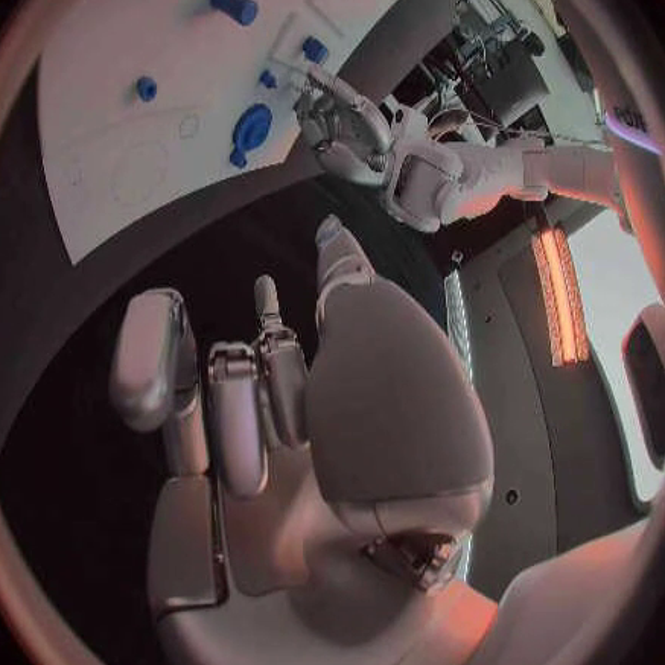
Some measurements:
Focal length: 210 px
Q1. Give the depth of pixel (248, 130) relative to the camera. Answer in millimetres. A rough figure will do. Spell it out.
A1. One hundred ninety-six millimetres.

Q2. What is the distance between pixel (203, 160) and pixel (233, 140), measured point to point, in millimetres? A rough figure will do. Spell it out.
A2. Forty-seven millimetres.

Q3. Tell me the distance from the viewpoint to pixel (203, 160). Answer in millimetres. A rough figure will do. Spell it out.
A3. One hundred eighty-five millimetres.

